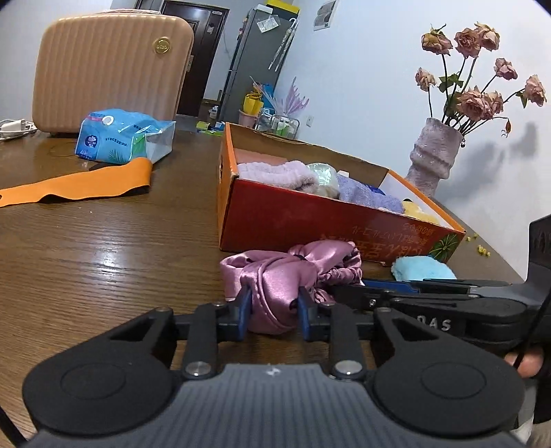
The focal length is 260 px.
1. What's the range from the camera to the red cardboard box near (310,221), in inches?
8.3 inches
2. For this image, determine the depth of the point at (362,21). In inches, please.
48.0 inches
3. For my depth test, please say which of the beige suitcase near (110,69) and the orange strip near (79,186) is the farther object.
The beige suitcase
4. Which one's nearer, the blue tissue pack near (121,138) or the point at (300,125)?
The blue tissue pack near (121,138)
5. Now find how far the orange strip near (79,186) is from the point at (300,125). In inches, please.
78.3 inches
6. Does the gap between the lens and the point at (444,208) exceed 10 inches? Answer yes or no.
Yes
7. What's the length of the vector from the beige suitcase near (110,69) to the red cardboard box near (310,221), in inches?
16.1 inches
